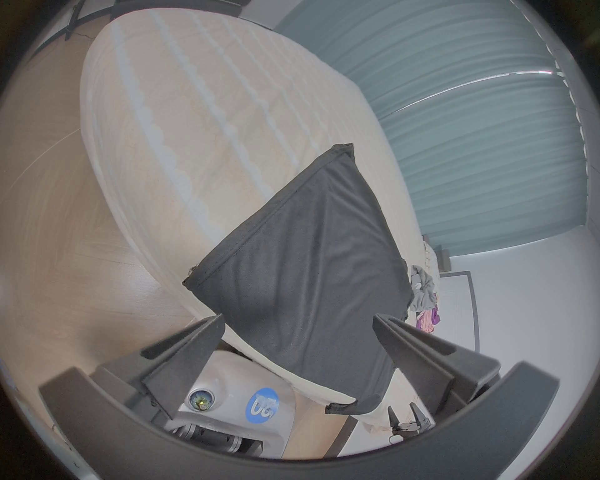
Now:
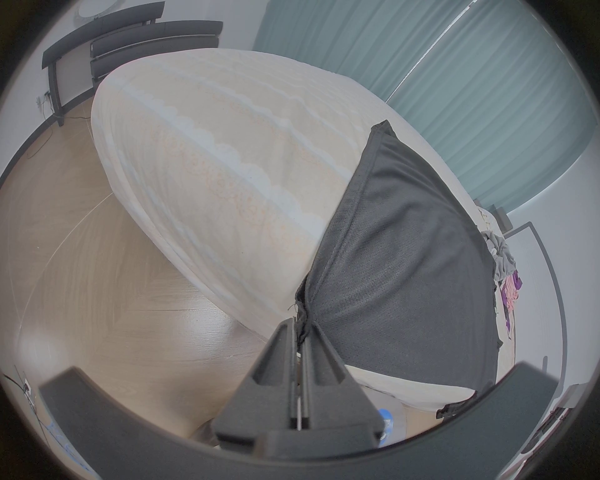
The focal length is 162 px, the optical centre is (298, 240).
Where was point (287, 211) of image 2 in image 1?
[196, 216]
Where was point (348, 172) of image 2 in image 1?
[270, 190]
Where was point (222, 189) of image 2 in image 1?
[156, 188]
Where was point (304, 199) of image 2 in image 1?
[214, 209]
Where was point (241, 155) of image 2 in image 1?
[177, 160]
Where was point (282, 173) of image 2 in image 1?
[205, 184]
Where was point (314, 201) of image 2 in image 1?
[222, 212]
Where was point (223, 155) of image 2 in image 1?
[164, 158]
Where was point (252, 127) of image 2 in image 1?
[198, 132]
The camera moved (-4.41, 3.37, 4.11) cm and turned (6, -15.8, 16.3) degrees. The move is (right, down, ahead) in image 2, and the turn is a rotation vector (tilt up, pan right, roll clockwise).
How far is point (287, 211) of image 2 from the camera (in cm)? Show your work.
Match in image 1: (196, 216)
Lens distortion: too large to triangulate
Depth by eye ≈ 10.6 cm
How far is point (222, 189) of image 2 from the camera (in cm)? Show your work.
Match in image 1: (156, 188)
Lens distortion: too large to triangulate
Depth by eye ≈ 10.0 cm
